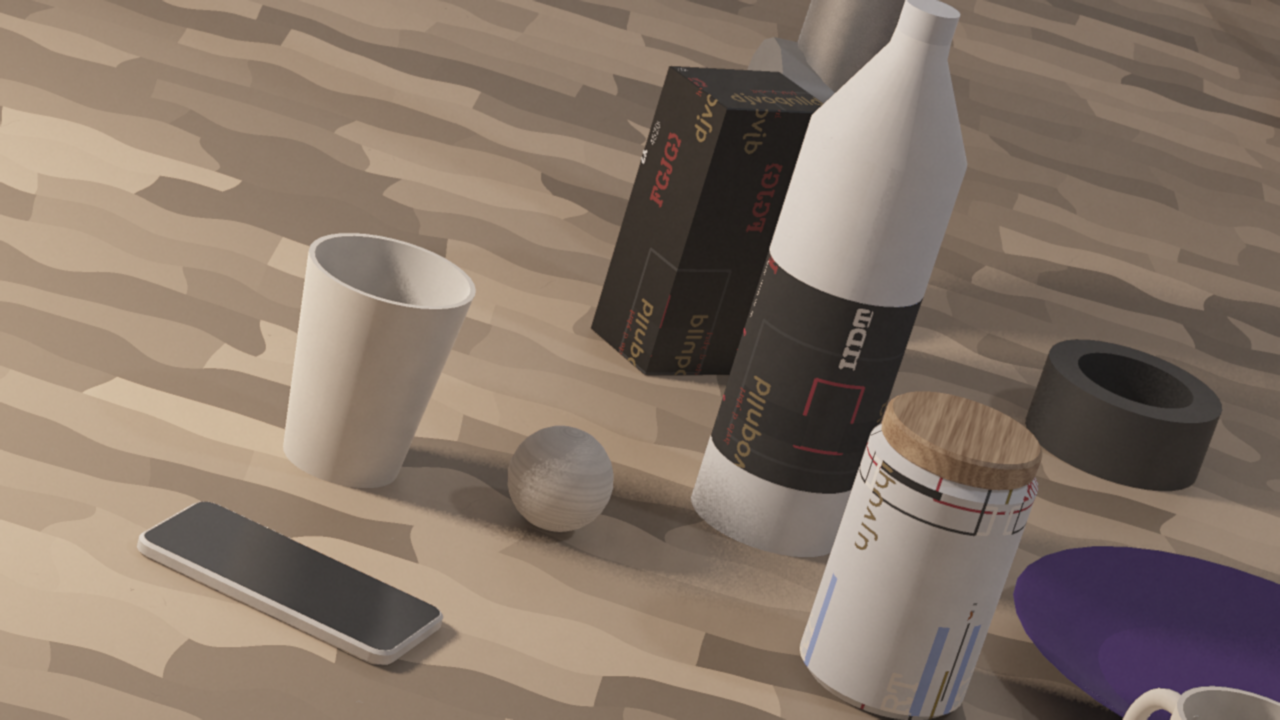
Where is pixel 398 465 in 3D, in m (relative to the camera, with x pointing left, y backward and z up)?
(0.129, -1.938, -0.056)

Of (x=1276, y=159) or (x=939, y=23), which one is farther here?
(x=1276, y=159)

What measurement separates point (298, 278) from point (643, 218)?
21.0 cm

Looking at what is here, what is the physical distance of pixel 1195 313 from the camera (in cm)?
256.9

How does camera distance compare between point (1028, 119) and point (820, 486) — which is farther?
point (1028, 119)

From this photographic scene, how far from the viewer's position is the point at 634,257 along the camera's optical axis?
7.169 feet

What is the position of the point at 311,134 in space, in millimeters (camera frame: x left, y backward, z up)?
(218, -2398, 149)

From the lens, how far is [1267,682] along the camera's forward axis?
2014 mm

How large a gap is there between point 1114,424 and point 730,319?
0.806 feet

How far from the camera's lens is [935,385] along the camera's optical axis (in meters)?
2.298

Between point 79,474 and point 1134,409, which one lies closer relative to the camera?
point 79,474

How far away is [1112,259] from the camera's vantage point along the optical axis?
103.43 inches

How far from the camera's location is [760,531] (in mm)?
1993

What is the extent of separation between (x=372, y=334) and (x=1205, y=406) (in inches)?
24.56

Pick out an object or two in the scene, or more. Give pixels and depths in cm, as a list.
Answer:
- ball (560, 478): 191.0 cm

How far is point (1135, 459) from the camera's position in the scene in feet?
7.303

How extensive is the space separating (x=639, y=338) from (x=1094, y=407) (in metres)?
0.285

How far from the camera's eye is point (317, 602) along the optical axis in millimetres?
1775
